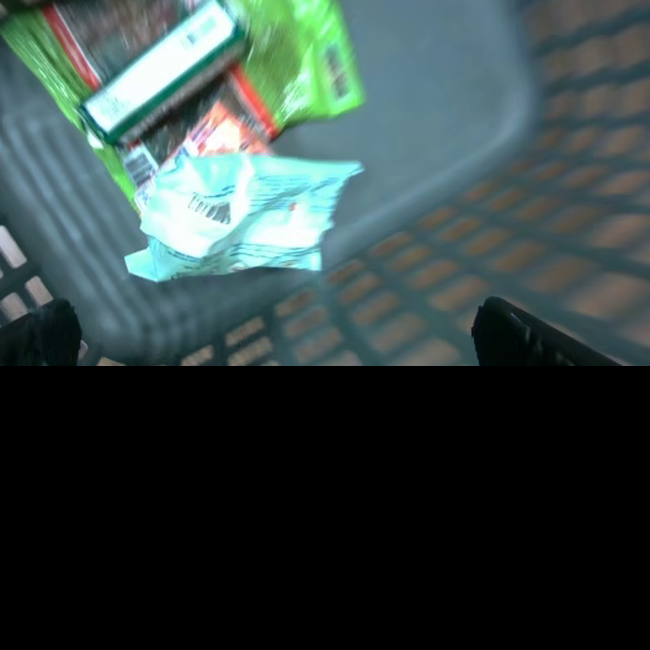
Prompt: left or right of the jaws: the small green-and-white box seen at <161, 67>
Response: Left

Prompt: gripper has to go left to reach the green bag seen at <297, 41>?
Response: No

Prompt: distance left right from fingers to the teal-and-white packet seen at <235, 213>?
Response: Left 0.9 in

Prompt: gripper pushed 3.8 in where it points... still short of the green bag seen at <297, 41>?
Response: Yes

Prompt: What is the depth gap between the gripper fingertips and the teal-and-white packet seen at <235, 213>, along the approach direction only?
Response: Approximately 4.3 in

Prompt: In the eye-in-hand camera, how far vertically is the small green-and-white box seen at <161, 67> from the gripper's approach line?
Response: Up 1.4 in

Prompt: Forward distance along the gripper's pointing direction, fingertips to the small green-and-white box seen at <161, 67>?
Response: Approximately 5.2 in

